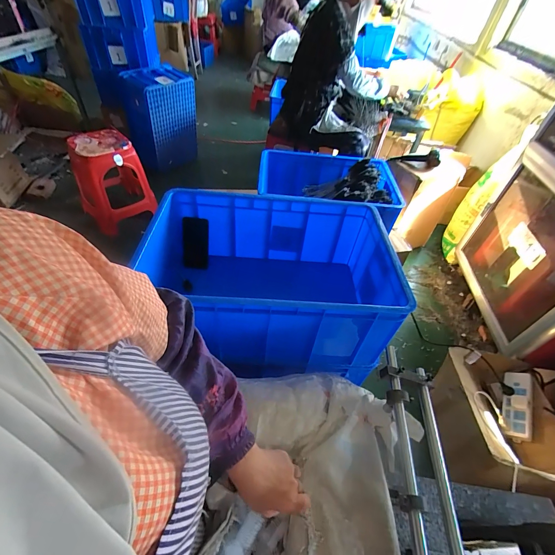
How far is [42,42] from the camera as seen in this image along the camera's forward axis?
78.03 inches

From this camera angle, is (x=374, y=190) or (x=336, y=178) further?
(x=336, y=178)

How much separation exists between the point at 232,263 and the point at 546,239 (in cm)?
116.0

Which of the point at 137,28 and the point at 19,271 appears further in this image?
the point at 137,28

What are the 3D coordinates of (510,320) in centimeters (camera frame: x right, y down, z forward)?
(98.2, 18.0, 125.2)

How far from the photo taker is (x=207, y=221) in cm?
92.2

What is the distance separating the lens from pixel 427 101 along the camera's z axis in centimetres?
225.1

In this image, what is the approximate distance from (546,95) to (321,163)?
1.442 m

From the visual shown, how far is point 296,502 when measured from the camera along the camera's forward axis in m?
0.413

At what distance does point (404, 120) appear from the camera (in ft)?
5.369

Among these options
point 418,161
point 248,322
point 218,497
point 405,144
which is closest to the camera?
point 218,497

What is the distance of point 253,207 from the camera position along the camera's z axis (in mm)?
904

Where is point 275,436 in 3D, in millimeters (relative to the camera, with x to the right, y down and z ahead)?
(-4, 270, 504)

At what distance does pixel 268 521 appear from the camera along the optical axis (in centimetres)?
45.3

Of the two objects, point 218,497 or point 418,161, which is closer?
point 218,497

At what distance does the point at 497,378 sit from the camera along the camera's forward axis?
45.41 inches

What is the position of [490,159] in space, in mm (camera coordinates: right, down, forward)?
(1537, -852, 2147)

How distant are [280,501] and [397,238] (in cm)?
134.8

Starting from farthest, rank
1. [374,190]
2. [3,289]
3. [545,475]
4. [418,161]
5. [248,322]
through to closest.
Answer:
[418,161]
[374,190]
[545,475]
[248,322]
[3,289]

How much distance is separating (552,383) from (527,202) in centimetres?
84.2

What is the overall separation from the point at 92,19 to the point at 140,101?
25.23 inches

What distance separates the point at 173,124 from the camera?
2385mm

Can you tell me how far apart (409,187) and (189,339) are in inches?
60.90
